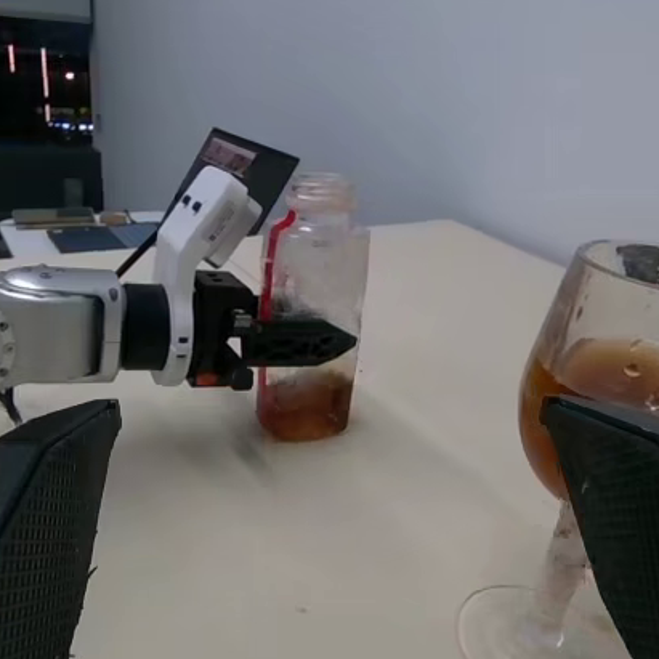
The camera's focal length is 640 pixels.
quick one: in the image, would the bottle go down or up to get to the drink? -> down
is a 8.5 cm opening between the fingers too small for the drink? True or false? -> false
